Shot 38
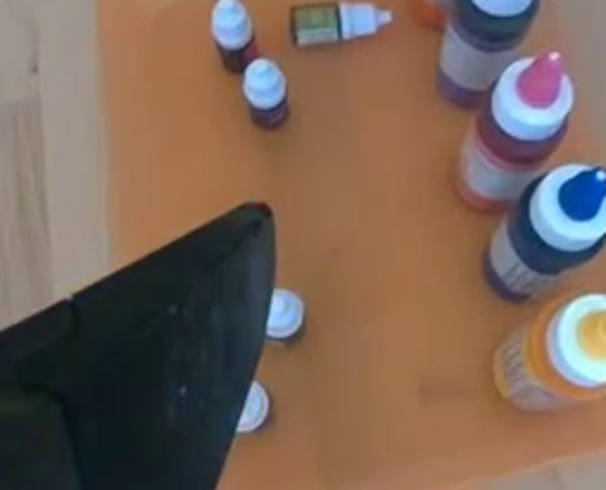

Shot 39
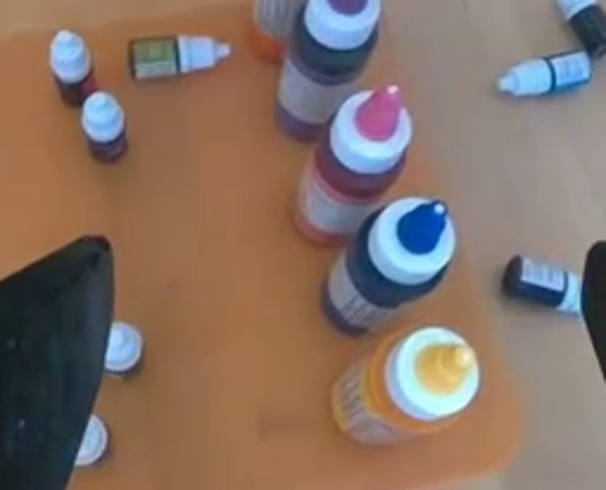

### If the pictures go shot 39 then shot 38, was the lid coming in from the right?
No.

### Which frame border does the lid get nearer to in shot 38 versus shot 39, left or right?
Right.

